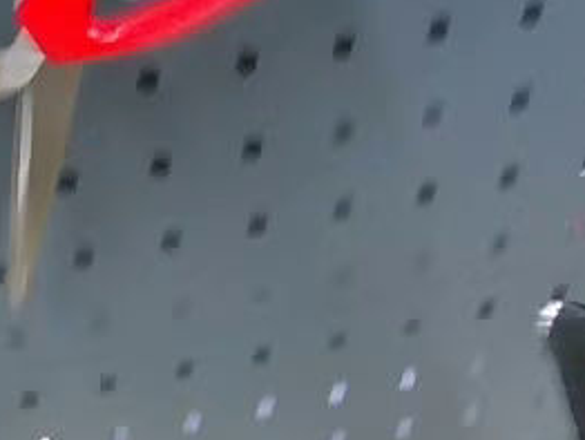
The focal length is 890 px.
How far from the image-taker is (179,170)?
9.40 inches

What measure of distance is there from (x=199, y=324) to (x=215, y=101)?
0.076 m

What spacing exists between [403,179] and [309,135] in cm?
3.3

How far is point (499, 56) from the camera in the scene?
24.5 cm

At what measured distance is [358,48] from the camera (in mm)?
233

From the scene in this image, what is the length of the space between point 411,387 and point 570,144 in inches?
3.87

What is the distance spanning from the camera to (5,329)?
254 millimetres

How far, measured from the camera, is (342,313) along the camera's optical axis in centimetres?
28.3

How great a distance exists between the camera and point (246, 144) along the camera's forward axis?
0.787ft

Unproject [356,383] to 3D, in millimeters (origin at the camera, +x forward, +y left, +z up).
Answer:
(302, -21, -56)

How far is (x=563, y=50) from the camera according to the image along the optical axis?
0.248m

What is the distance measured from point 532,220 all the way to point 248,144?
0.095 meters

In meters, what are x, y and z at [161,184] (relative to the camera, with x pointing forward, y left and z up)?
(0.239, 0.036, 0.010)

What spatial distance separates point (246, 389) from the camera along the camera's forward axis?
293 millimetres

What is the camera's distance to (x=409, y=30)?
234 mm

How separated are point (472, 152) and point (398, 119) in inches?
1.05

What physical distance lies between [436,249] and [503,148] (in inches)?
1.43

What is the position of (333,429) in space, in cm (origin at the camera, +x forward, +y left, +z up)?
(31.3, -1.4, -7.5)
